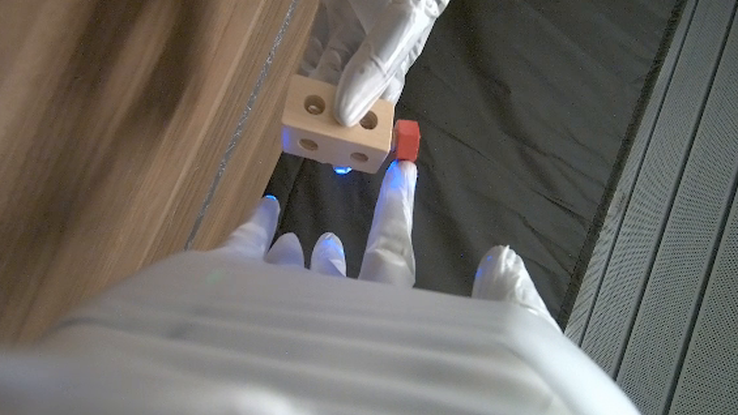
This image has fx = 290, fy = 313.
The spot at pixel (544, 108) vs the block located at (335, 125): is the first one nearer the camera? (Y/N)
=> N.
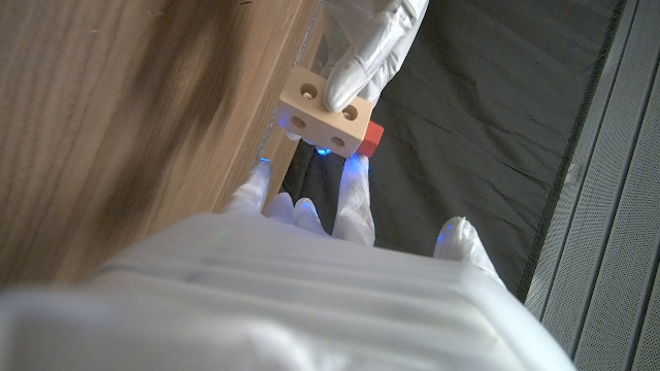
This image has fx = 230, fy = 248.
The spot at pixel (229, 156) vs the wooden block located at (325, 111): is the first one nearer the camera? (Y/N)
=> N.
